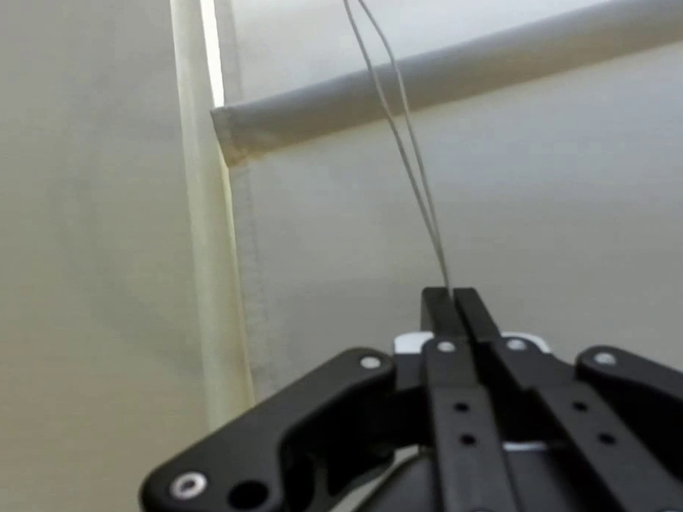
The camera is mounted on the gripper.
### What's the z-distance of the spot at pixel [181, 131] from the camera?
23.4 centimetres

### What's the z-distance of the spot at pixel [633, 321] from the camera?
17.8 centimetres

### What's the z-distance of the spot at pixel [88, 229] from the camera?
22.3 centimetres

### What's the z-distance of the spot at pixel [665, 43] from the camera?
21.0 centimetres

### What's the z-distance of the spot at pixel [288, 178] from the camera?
22.4 centimetres

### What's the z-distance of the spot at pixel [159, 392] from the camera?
19.7 centimetres

